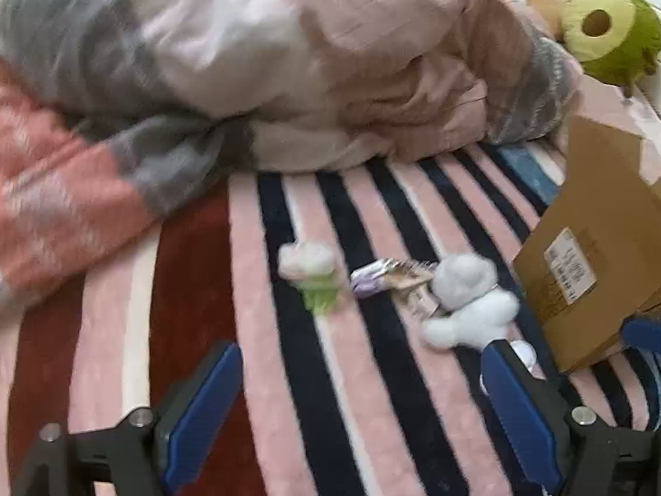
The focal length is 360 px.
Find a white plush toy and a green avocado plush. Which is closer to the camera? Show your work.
White plush toy: pixel (481, 309), depth ≈ 26.4 cm
Green avocado plush: pixel (613, 31), depth ≈ 52.3 cm
Depths: 26.4 < 52.3
Closer: white plush toy
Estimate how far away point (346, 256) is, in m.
0.335
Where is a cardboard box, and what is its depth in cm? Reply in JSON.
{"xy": [619, 245], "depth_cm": 21.8}
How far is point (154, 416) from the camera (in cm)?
7.1
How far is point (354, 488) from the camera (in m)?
0.197
